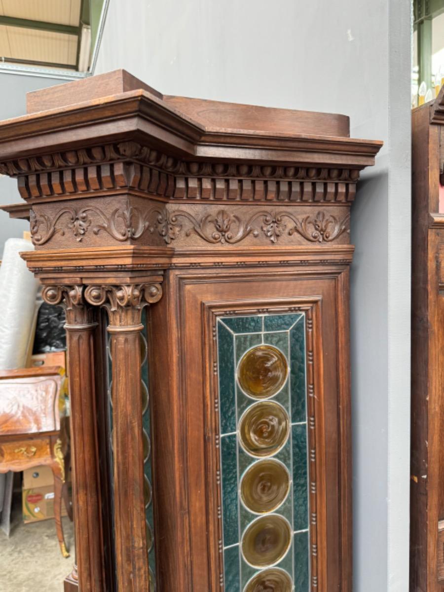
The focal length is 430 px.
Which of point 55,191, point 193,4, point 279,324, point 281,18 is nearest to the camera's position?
point 55,191

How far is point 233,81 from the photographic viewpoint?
1512 millimetres

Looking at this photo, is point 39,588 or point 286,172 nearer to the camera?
point 286,172

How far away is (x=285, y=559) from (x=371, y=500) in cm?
22

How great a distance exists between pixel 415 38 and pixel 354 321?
726mm

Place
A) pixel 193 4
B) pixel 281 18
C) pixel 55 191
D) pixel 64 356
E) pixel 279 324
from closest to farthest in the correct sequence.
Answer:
pixel 55 191
pixel 279 324
pixel 281 18
pixel 193 4
pixel 64 356

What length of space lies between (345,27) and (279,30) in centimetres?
31

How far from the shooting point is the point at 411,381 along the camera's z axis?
92cm

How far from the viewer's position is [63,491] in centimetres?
226

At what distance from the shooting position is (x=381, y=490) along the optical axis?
0.89m

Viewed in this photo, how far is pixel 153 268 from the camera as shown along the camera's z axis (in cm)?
72

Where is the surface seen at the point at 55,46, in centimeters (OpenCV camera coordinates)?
(-211, -316, 544)

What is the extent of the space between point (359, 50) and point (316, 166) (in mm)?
304

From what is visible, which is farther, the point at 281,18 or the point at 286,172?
the point at 281,18

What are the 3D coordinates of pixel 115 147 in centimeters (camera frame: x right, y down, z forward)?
(-16, -22, 62)

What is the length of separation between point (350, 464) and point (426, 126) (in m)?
0.72

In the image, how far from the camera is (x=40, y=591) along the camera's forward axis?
183 cm

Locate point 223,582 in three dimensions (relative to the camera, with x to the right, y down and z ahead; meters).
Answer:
(0.00, 0.56, 0.84)

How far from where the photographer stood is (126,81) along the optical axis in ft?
2.07

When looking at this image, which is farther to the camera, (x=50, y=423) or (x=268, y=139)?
(x=50, y=423)

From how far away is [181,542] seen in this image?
79 cm

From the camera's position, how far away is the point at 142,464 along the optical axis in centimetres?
73

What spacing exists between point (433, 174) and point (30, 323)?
7.32 feet
